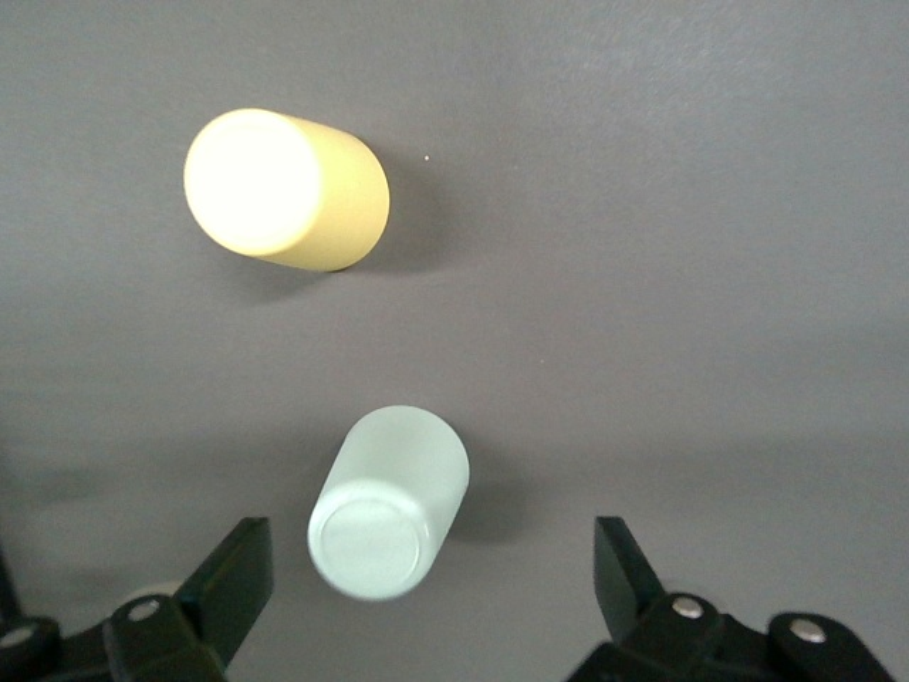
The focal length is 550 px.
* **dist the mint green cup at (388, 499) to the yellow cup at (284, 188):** 12.8 centimetres
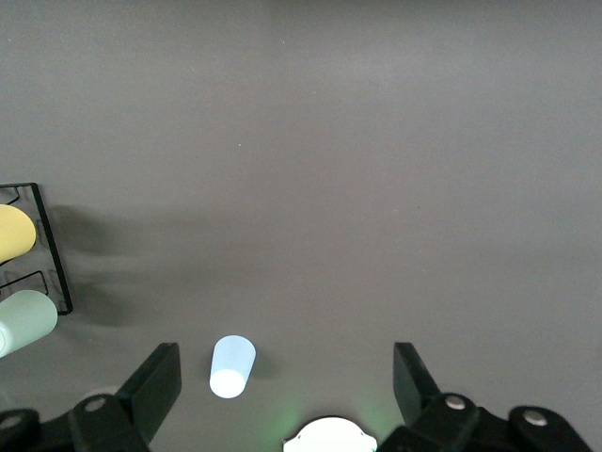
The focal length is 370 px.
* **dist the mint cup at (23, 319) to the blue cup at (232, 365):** 30.1 centimetres
